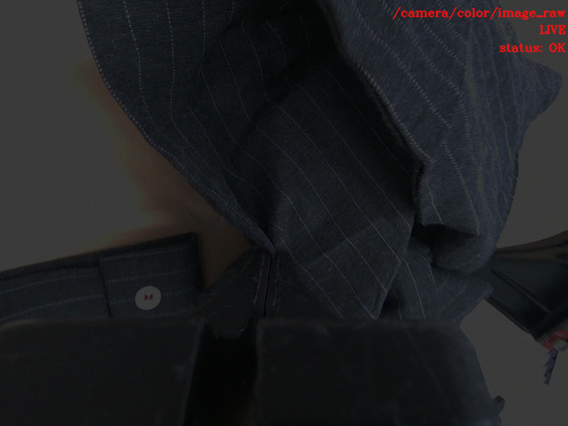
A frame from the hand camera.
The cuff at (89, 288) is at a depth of 14.7 centimeters.
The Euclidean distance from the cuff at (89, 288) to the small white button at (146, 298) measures 2.4 centimeters.
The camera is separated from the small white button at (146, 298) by 15.7 centimeters.
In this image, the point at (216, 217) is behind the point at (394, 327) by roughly 14.7 centimeters.
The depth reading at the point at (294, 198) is 14.9 centimeters.
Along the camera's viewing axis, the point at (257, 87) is 15.5 centimeters out.
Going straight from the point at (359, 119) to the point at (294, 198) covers 4.7 centimeters.
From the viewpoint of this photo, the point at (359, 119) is 15.5 centimeters away.
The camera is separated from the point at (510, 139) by 16.8 centimeters.
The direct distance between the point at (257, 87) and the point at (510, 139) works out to 12.5 centimeters.
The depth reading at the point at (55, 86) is 13.0 centimeters.
